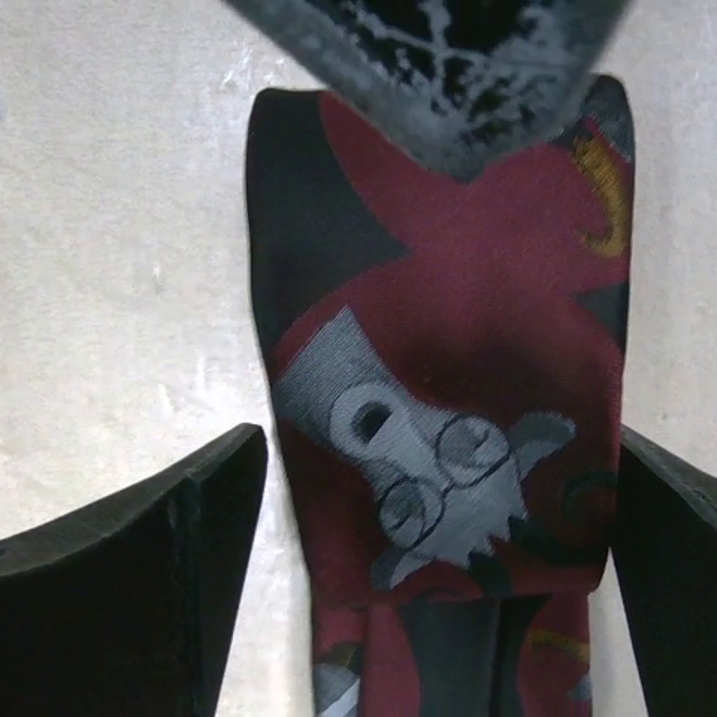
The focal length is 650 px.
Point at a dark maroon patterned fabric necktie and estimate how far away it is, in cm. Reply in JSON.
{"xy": [439, 284], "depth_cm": 9.5}
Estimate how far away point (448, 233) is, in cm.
9.4
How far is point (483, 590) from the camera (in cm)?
11.3
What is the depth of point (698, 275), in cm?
14.6
